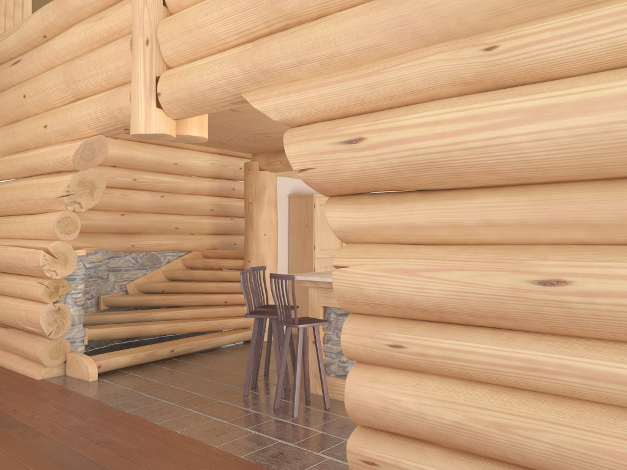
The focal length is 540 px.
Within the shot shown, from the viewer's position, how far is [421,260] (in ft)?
10.1

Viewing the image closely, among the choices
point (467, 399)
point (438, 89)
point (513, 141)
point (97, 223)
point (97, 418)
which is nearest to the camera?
point (513, 141)

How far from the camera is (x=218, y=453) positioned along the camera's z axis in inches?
164

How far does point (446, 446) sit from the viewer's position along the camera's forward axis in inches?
124

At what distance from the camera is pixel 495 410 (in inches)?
109

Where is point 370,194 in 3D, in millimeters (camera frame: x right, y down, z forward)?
(372, -261, 3533)

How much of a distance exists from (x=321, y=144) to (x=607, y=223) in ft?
5.63

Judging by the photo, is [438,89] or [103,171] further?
[103,171]

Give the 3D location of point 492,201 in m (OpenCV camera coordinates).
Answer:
(0.96, -0.18, 2.92)

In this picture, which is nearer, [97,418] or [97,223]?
[97,418]

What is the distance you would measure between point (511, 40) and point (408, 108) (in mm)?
664

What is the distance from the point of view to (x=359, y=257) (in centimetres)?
336

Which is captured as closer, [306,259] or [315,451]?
[315,451]

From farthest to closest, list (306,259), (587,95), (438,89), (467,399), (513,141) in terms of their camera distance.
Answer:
1. (306,259)
2. (438,89)
3. (467,399)
4. (513,141)
5. (587,95)

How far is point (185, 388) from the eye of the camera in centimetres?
597

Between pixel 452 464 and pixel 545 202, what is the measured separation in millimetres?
1503

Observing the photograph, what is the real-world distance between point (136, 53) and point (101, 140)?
4.36 ft

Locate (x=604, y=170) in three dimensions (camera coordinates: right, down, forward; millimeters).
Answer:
(1357, -301, 2530)

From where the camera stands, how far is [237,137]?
7.42 meters

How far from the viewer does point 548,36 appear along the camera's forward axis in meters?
2.67

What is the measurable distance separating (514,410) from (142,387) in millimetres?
4451

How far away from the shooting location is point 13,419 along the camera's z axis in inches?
195

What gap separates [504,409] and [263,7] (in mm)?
3129
